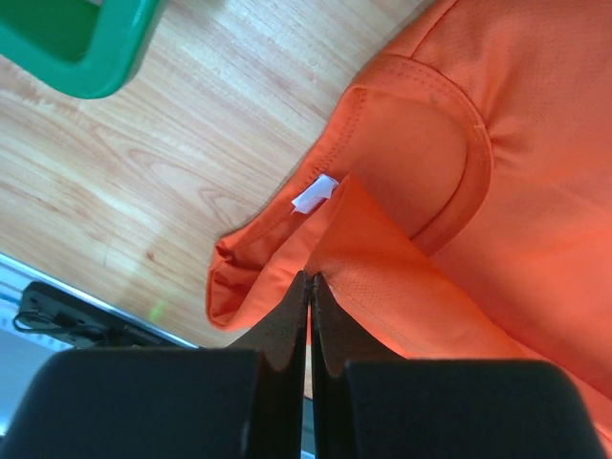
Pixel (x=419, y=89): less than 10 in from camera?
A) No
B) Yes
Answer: B
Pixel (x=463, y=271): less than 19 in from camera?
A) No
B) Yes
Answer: B
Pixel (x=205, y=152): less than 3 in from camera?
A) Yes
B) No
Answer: B
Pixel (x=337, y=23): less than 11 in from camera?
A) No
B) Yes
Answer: B
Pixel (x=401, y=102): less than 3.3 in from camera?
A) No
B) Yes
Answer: A
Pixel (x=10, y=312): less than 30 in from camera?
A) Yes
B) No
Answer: A
